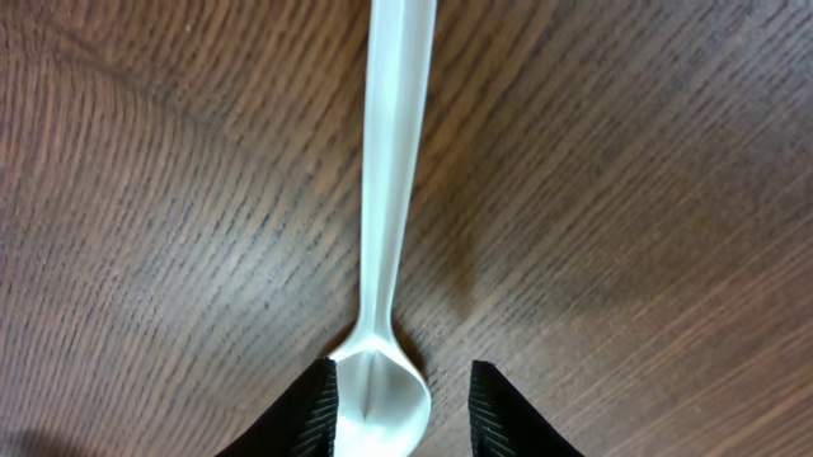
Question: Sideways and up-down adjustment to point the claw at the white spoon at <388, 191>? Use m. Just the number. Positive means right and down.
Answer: (-0.003, -0.041)

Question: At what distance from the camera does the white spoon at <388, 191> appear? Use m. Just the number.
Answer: 0.090

